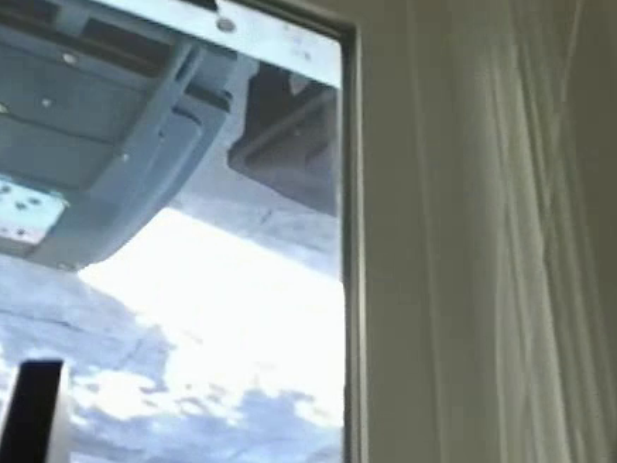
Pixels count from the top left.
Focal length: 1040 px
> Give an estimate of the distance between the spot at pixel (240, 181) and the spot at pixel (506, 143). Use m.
0.131m
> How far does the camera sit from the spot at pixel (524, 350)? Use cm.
46.9cm
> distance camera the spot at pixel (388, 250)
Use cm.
50.3cm
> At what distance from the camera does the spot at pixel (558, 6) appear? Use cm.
57.5cm
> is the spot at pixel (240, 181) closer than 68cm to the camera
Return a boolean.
True
